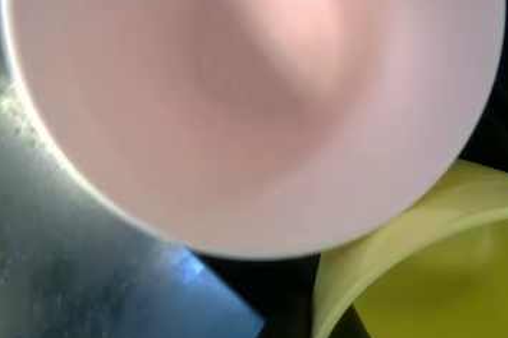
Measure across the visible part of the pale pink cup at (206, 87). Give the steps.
Actual span ≈ 7.4 cm
Edge pixels: (20, 87), (490, 87)
Apparent span = 490 − 20 = 470 px
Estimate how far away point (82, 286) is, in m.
0.169
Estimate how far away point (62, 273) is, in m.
0.167
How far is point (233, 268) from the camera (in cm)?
17.4
